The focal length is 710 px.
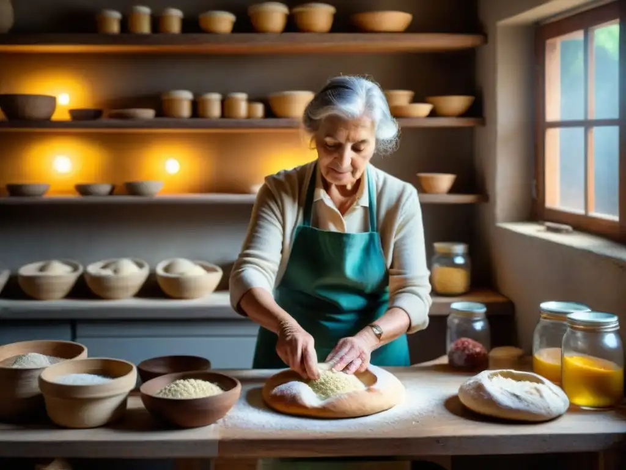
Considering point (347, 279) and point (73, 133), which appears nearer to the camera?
point (347, 279)

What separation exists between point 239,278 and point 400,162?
75.5 inches

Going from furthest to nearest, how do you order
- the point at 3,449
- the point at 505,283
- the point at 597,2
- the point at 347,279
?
the point at 505,283 → the point at 597,2 → the point at 347,279 → the point at 3,449

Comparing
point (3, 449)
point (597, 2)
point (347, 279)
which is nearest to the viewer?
point (3, 449)

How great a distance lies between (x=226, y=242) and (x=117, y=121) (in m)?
0.83

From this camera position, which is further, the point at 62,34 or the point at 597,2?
the point at 62,34

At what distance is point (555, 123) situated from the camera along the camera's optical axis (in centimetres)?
303

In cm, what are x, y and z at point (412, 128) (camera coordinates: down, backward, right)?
(-55, -368, 52)

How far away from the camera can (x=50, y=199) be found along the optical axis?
11.1 feet

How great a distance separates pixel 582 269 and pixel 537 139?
41.6 inches

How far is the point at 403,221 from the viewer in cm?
212

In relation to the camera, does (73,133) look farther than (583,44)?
Yes

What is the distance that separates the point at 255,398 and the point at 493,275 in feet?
6.59

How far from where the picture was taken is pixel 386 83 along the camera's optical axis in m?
3.67

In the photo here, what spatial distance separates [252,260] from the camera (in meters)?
2.02

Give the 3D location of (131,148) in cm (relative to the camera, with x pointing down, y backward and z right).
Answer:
(-45, -369, -94)

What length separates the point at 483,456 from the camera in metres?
2.12

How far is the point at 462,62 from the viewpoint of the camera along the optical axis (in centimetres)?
364

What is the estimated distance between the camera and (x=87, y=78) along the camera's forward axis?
364 cm

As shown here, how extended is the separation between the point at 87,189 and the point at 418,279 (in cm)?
198

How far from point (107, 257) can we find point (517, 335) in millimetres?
2094

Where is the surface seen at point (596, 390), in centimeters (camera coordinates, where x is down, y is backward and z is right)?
(37, -169, 67)

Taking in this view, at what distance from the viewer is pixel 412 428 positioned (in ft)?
5.09
